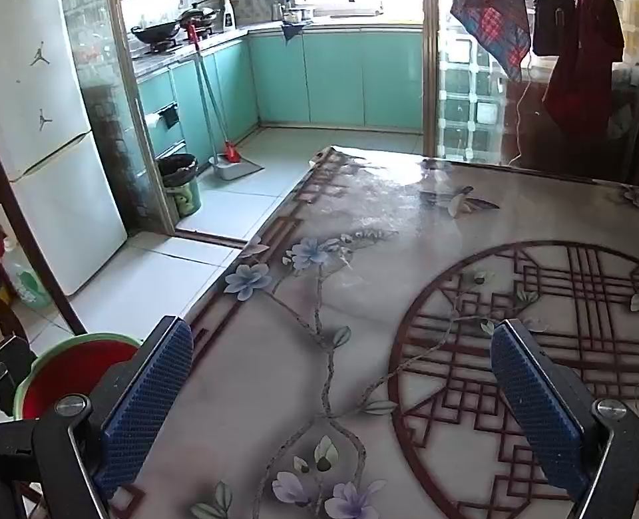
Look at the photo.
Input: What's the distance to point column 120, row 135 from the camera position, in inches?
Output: 68.6in.
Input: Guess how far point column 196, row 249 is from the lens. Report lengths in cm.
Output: 186.1cm.
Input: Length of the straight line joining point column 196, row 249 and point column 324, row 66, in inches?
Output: 61.3in.
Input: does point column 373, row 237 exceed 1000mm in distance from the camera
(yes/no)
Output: No.
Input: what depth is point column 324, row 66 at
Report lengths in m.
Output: 2.555m.
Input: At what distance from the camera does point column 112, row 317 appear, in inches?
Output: 60.8in.
